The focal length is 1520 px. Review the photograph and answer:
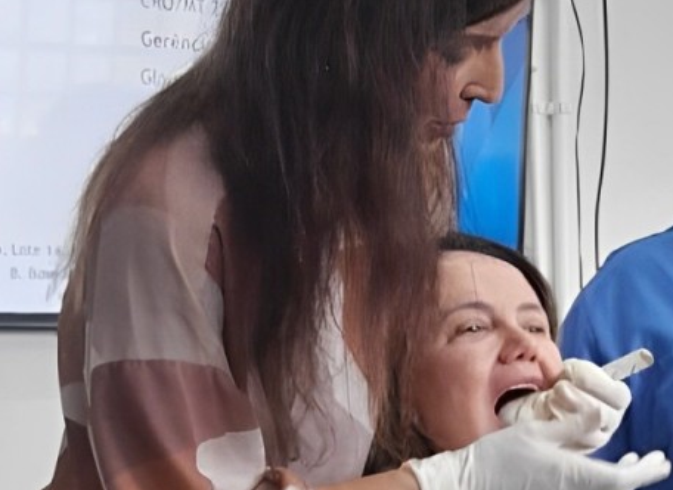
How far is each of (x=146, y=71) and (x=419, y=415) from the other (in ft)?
4.01

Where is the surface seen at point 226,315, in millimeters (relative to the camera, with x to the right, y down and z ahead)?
(-73, 47, 1028)

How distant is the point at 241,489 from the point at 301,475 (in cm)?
10

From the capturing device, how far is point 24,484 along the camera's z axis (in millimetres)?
2255

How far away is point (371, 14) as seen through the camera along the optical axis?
40.8 inches

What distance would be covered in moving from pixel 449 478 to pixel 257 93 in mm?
298

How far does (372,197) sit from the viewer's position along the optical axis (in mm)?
1048

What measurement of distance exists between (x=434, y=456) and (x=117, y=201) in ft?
0.95

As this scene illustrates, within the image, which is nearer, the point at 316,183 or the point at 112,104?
the point at 316,183

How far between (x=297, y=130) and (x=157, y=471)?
245mm

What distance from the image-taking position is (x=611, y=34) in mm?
2760

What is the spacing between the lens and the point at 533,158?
105 inches

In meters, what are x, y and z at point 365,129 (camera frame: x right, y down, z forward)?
(0.02, -0.08, 1.04)

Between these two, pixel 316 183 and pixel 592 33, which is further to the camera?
pixel 592 33

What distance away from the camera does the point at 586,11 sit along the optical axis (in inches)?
108

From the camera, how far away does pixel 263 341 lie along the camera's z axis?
1037mm

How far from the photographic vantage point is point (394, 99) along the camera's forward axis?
1.05m

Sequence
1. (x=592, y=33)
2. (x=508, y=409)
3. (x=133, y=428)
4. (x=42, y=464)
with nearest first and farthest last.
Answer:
(x=133, y=428) < (x=508, y=409) < (x=42, y=464) < (x=592, y=33)

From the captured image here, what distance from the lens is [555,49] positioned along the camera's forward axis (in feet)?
8.83

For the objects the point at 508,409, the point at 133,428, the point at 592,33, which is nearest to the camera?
the point at 133,428

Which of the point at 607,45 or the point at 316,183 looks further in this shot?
the point at 607,45

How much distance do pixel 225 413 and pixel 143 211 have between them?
141 mm

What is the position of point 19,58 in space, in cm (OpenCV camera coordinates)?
(-45, -27, 225)
